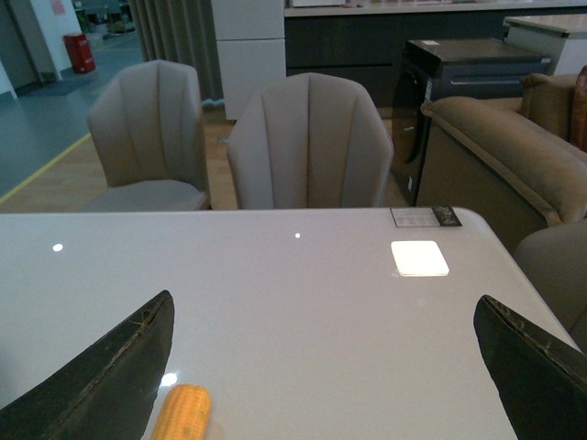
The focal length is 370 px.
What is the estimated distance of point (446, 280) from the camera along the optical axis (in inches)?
25.35

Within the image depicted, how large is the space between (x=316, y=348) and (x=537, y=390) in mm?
465

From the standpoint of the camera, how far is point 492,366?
0.093 metres

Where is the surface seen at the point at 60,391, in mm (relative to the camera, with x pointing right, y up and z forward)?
(-41, -30, 64)

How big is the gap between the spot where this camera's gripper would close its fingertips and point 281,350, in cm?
44.4

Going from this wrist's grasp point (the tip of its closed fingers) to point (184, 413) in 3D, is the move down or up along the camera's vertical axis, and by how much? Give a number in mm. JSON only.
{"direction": "down", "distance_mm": 177}

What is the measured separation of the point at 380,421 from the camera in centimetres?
42.9

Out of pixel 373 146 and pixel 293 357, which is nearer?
pixel 293 357

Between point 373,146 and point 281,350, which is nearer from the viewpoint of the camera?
point 281,350

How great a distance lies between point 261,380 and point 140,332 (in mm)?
425

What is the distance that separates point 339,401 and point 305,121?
0.766 metres

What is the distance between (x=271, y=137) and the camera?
3.341ft

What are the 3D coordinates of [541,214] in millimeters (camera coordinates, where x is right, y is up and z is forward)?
(654, 27, 955)

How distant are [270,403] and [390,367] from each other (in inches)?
6.68

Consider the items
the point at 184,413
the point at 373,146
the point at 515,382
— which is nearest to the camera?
the point at 515,382

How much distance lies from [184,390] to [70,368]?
15.08 inches

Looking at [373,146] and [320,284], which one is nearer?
[320,284]

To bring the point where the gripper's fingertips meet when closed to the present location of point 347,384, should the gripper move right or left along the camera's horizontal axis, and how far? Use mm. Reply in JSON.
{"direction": "right", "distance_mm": 61}

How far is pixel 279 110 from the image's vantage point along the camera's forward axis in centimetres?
101.0

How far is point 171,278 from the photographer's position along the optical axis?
66.4cm

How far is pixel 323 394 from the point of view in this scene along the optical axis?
0.456 m

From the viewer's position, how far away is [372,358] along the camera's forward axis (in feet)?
1.654

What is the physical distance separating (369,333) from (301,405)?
0.514ft

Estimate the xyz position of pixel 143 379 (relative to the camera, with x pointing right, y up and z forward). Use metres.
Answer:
(-0.034, -0.035, 0.082)

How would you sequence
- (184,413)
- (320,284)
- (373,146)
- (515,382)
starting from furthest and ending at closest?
(373,146) > (320,284) > (184,413) > (515,382)

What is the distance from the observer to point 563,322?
1.970 ft

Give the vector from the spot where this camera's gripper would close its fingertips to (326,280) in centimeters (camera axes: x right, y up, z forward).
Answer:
(5.1, -7.8, 54.7)
